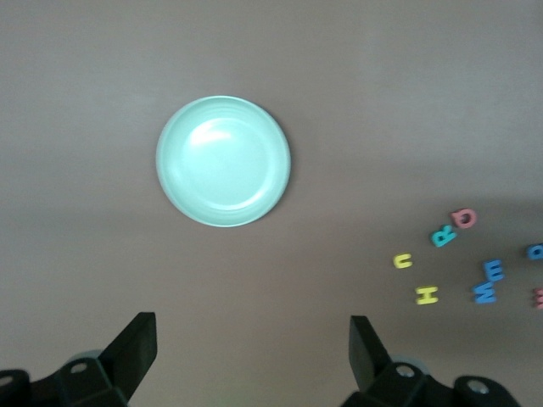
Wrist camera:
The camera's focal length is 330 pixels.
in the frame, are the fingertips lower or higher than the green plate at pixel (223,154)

Lower.

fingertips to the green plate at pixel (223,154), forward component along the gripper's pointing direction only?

36.6 cm.

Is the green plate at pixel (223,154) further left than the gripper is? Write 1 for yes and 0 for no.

1

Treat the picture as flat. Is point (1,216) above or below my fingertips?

Above.

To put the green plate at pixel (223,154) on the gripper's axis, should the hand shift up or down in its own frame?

Up.

